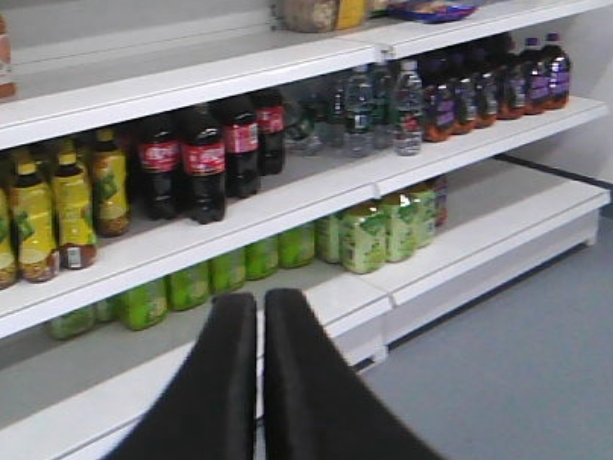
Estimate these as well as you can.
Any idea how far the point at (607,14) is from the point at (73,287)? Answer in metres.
Roughly 1.77 m in a straight line.

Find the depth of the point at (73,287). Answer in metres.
Estimated at 1.24 m.

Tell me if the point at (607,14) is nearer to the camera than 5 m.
yes

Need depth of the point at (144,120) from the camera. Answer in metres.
1.43 m.

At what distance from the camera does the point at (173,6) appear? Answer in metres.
About 1.55 m.

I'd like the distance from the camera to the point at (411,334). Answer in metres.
I'd estimate 1.86 m.

